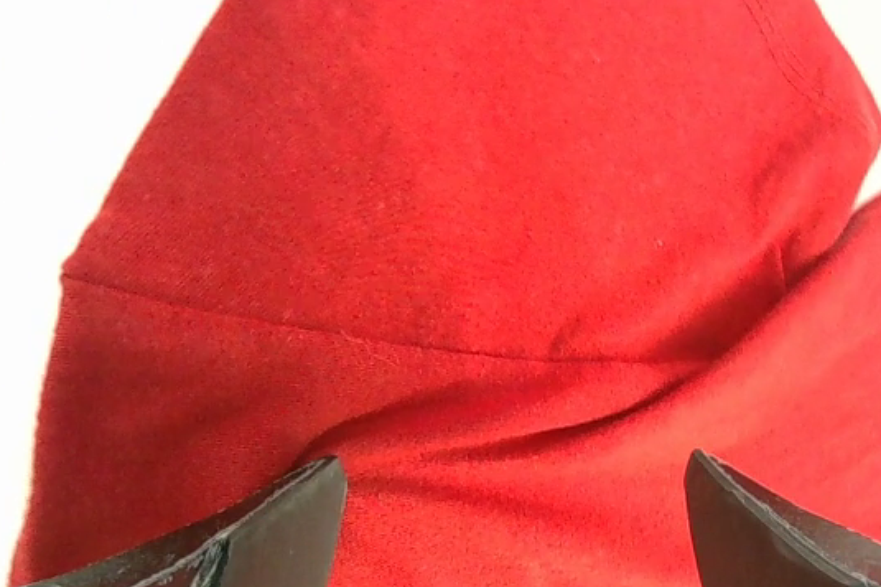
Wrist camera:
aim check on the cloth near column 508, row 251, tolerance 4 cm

yes

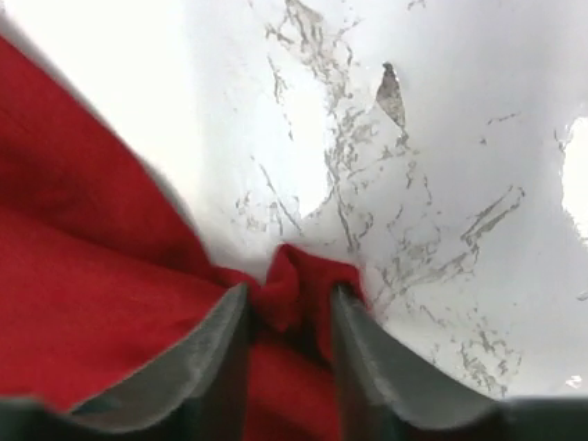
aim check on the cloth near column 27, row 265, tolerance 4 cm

no

